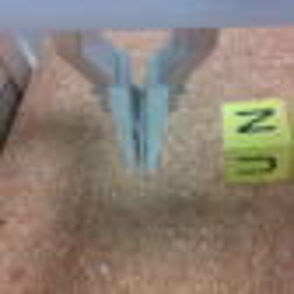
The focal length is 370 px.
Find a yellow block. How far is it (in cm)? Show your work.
Location: (257, 134)
Opposite edges: (254, 104), (260, 181)
Span in the image = √((260 - 254)² + (181 - 104)²) = 77 px
Actual span ≈ 4.4 cm
Depth = focal length · actual span / span in the image = 370 · 4.4 / 77 = 21.1 cm
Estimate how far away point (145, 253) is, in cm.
20.6
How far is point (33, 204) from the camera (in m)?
0.244
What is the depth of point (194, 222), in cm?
21.2
